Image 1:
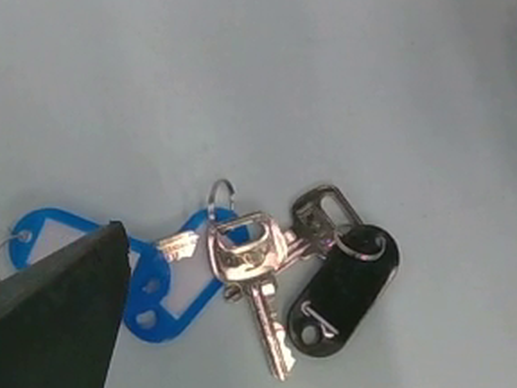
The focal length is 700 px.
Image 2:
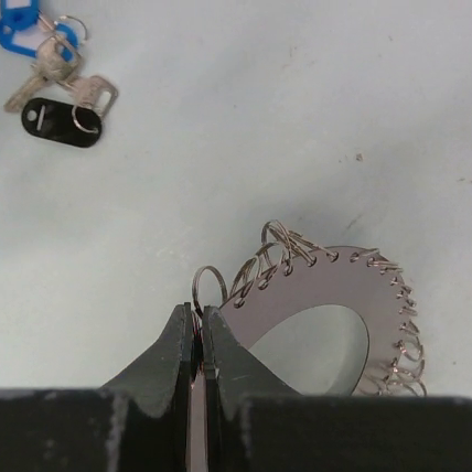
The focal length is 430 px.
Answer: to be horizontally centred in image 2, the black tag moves right.
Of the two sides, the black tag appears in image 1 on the right.
